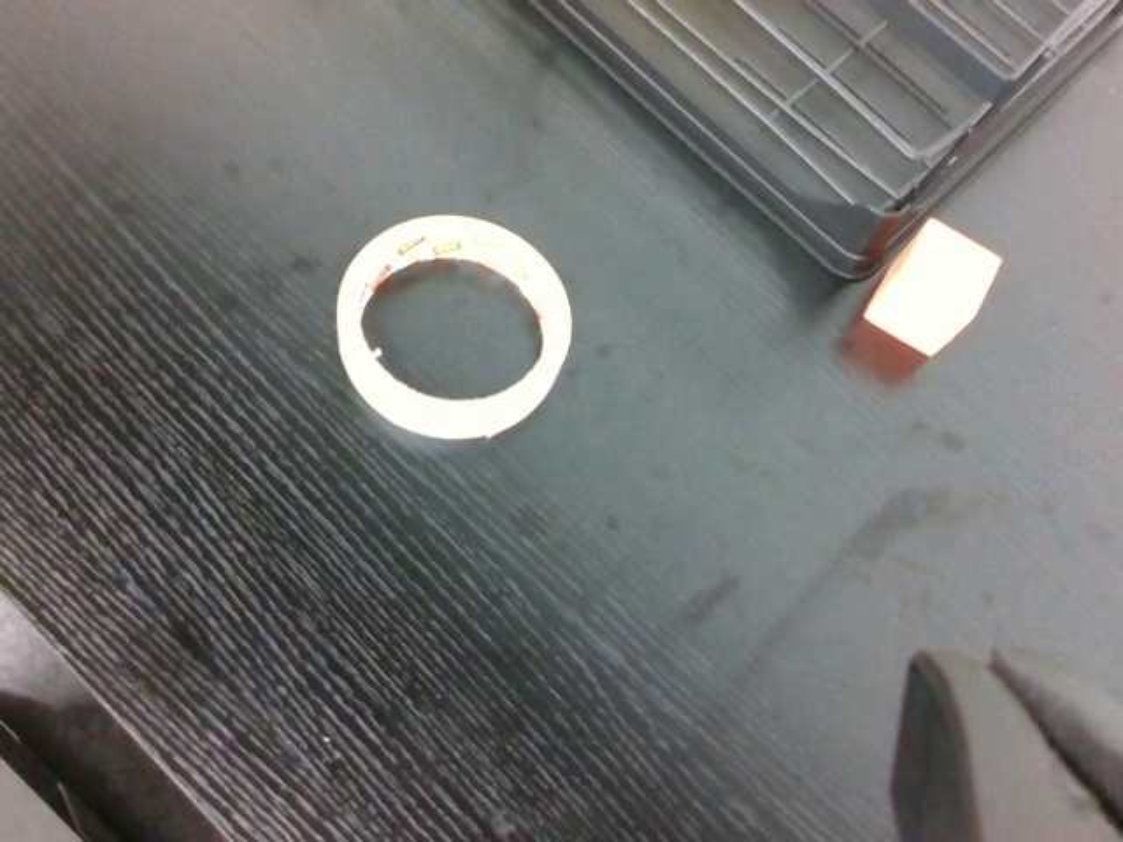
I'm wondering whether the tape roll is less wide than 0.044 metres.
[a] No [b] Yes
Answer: a
